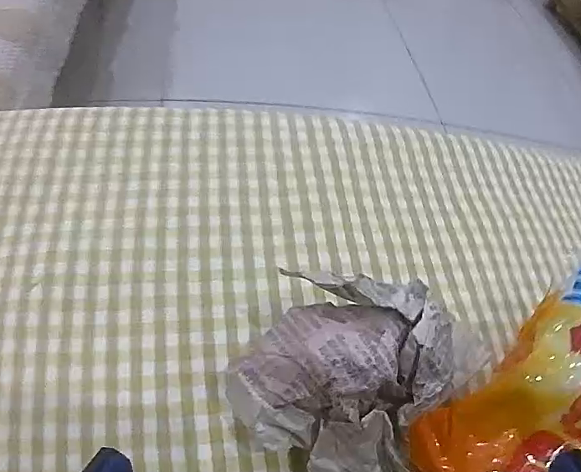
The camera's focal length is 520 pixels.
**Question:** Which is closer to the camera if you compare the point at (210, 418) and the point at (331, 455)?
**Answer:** The point at (331, 455)

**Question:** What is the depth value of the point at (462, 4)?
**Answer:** 150.9 centimetres

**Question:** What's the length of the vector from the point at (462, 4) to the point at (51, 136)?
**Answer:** 159.9 centimetres

